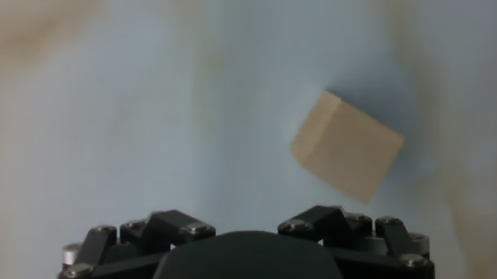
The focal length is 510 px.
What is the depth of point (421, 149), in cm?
44.3
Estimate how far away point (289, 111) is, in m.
0.429
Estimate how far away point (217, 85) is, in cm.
42.1
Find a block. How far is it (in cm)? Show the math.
Location: (345, 148)
Edge pixels: (303, 122), (386, 172)
Size in pixels = √((386 − 303)² + (172 − 122)²) = 97 px
Physical size ≈ 7.6 cm
Depth = focal length × physical size / size in pixels = 510 × 7.6 / 97 = 40.0 cm
